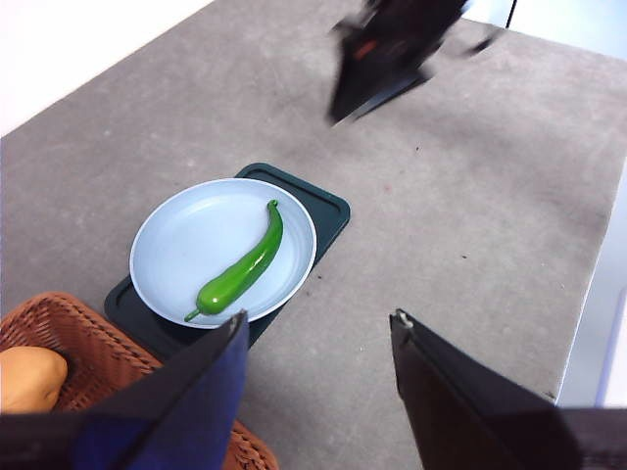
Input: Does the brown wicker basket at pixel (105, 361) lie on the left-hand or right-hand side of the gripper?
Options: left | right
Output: left
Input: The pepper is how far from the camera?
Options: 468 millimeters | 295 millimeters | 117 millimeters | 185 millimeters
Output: 468 millimeters
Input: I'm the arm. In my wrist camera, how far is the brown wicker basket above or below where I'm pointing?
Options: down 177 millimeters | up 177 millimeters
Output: down 177 millimeters
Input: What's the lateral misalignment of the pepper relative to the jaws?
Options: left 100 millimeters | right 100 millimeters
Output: left 100 millimeters
